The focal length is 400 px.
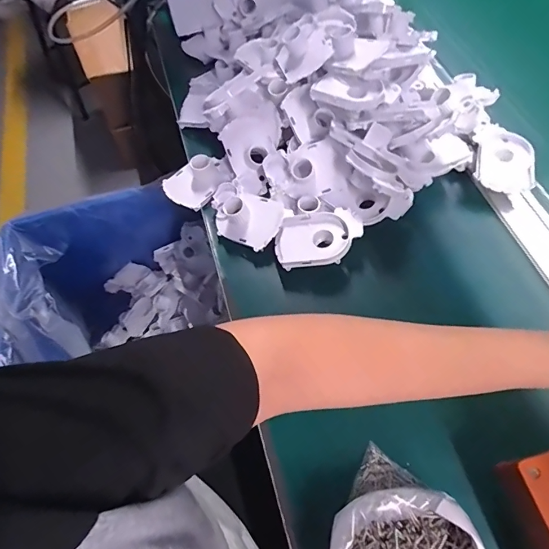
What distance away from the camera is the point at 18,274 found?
0.67 metres

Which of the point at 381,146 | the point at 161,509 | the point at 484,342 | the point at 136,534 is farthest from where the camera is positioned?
the point at 381,146

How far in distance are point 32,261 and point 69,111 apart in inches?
52.05

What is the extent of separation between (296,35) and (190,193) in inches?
9.40

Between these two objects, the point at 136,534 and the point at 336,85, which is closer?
the point at 136,534

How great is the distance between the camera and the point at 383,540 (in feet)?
1.02

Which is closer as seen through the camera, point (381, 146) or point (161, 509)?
point (161, 509)

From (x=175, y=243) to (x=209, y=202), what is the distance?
33.8 cm

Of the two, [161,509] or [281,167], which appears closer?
[161,509]

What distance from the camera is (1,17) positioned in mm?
1886

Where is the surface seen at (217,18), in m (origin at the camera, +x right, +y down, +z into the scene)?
(-0.092, -0.414, 0.652)

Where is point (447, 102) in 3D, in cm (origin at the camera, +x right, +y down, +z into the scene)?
(22.1, -22.0, 51.4)

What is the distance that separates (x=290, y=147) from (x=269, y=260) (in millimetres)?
158

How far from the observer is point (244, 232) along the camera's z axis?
48.4 centimetres

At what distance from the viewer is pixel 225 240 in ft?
1.63

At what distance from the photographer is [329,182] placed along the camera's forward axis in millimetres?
494

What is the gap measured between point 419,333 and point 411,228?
0.21m

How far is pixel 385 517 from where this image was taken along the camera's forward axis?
309 mm

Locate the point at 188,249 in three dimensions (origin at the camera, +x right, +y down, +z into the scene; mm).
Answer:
(-171, -49, 799)

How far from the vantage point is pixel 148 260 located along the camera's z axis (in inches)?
34.31

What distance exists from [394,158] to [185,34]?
455mm

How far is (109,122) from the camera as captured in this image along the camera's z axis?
1682 mm

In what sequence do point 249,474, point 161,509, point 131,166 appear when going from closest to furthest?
point 161,509, point 249,474, point 131,166
